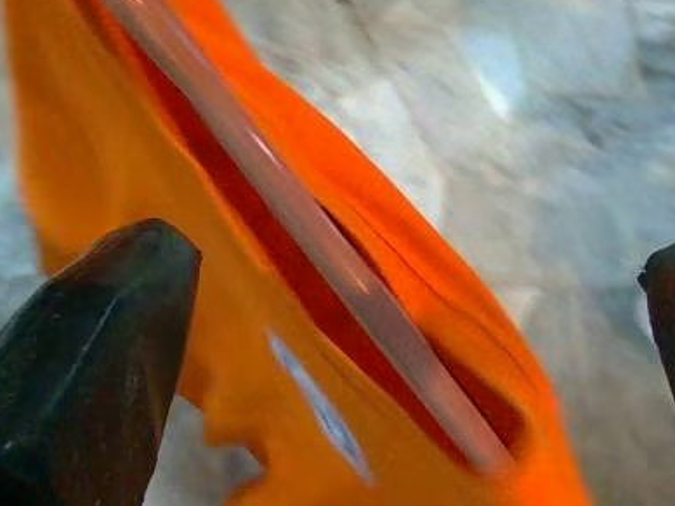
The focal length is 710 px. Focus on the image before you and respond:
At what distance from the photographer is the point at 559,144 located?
0.977m

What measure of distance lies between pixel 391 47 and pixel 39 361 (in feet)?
3.141

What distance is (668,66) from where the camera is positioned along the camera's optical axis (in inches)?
41.88

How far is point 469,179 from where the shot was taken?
3.057 feet

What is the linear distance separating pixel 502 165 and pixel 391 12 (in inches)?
10.63

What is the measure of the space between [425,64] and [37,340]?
37.67 inches

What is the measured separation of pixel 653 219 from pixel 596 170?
105 mm

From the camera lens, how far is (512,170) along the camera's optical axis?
948 mm

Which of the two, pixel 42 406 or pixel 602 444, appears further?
pixel 602 444

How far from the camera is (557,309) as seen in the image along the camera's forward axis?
2.946 feet

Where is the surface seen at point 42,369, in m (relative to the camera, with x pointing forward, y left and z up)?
(0.066, 0.027, -0.011)

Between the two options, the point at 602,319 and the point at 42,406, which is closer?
the point at 42,406

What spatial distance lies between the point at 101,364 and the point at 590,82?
3.502 ft

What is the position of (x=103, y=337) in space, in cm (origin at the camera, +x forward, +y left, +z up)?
(7.0, 2.3, -0.8)

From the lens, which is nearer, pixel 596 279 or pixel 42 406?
pixel 42 406

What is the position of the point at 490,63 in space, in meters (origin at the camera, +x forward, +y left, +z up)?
(0.997, -0.220, 0.273)

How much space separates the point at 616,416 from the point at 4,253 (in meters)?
0.752

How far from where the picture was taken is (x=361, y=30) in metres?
0.971

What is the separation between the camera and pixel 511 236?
0.917 m

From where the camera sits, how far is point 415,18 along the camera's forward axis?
995 mm

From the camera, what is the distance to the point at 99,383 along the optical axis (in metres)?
0.068
